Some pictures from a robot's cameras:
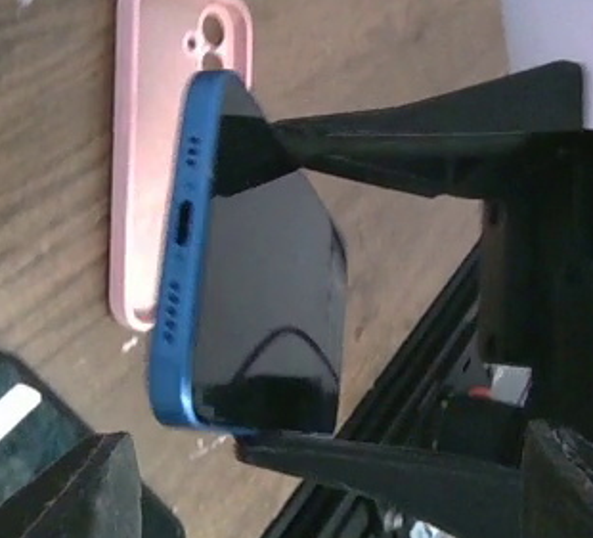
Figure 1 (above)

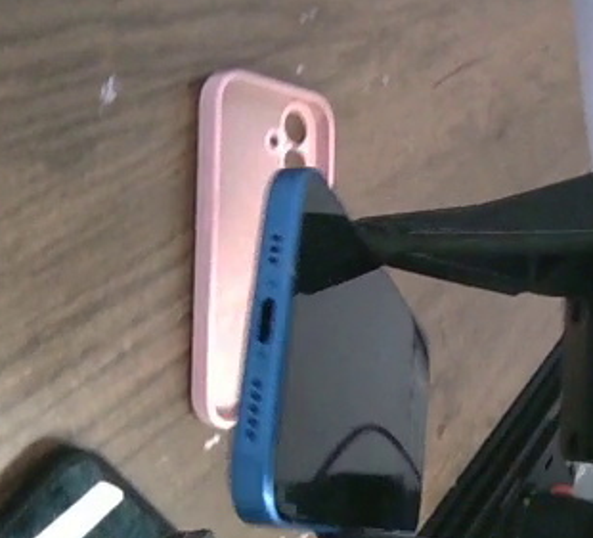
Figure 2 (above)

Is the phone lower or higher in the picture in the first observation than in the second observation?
Higher.
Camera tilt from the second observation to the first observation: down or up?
Down.
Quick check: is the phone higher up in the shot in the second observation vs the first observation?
No.
